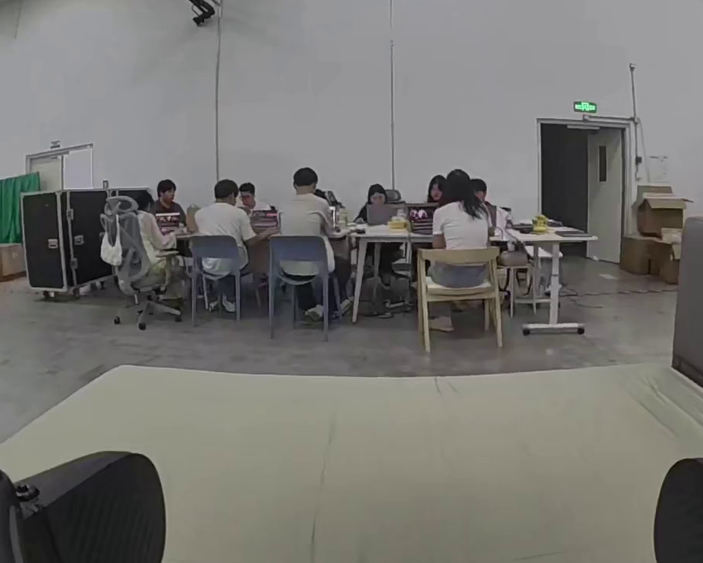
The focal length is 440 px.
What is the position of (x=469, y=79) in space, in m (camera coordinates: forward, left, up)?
(5.492, -1.587, 2.804)

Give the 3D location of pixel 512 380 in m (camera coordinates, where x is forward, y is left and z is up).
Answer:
(1.288, -0.493, -0.318)

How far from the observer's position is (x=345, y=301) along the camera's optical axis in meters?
3.98

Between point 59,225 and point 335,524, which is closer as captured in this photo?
point 335,524

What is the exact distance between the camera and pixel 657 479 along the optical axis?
69.8 cm

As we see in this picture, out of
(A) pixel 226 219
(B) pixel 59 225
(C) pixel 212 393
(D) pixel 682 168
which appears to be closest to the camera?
(C) pixel 212 393

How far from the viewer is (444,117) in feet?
18.51

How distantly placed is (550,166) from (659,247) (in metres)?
2.38

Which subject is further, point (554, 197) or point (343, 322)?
point (554, 197)

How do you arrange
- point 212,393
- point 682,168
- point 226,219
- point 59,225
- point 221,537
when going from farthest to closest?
1. point 682,168
2. point 59,225
3. point 226,219
4. point 212,393
5. point 221,537

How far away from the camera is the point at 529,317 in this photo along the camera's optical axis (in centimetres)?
364.2

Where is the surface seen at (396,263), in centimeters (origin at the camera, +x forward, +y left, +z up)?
(500.4, -51.0, 20.6)

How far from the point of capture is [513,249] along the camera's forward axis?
3889 millimetres

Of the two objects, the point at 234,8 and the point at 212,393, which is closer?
the point at 212,393

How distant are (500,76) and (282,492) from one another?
238.49 inches

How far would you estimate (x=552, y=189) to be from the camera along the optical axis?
21.316 ft

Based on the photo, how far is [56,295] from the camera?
5067 mm

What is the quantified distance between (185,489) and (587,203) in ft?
23.93

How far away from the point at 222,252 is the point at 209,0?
4.37m

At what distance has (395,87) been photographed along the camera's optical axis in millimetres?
5631

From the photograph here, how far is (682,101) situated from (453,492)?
727.7cm

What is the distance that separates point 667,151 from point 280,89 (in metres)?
5.91

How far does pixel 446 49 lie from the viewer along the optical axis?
544.4cm
